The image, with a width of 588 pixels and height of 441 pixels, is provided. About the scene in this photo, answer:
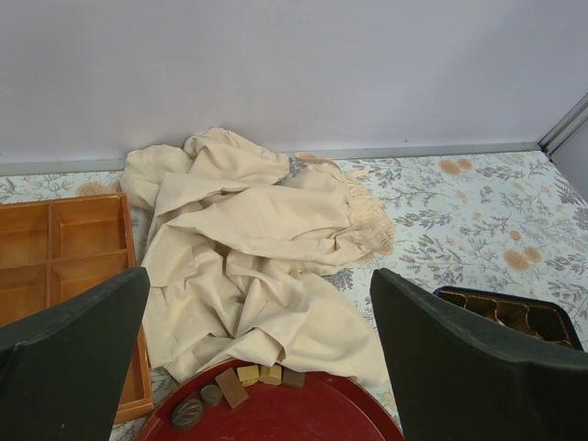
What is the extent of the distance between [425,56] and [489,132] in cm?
29.1

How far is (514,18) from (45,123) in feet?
2.212

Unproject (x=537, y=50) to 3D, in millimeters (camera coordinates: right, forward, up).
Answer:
(390, 661, 272)

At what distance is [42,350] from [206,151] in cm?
50.9

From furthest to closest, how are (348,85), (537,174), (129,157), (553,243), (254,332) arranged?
(537,174)
(553,243)
(348,85)
(129,157)
(254,332)

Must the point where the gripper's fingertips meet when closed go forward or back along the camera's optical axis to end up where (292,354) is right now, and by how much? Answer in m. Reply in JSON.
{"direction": "forward", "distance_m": 0.264}

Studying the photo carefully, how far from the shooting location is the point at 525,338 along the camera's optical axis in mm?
87

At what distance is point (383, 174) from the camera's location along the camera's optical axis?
0.689 m

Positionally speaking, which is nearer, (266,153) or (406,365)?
(406,365)

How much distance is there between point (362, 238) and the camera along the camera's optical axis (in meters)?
0.551

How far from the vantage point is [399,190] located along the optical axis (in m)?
0.674

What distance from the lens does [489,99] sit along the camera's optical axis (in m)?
0.725

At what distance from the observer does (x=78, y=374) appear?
9.0cm

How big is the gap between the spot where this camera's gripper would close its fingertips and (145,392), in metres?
0.277

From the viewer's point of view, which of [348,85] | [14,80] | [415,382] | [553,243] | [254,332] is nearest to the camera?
[415,382]

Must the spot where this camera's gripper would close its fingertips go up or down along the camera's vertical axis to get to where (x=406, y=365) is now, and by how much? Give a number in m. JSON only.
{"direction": "down", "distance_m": 0.022}

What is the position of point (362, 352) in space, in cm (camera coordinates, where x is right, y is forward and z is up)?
(7.4, 43.5, -14.4)

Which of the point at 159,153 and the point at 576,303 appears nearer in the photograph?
the point at 159,153

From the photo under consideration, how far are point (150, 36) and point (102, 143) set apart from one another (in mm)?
183

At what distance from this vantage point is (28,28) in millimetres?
405

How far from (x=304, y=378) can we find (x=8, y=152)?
0.496 m

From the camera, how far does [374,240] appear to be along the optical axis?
549mm

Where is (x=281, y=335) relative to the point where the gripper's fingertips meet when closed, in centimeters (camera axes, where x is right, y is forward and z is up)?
(0.0, 23.7, -9.2)

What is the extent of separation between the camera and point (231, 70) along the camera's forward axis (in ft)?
1.716

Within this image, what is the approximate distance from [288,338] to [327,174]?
0.857 ft

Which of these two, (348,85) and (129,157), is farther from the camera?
(348,85)

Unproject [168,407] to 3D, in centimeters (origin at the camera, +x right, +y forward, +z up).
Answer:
(-12.3, 37.5, -18.3)
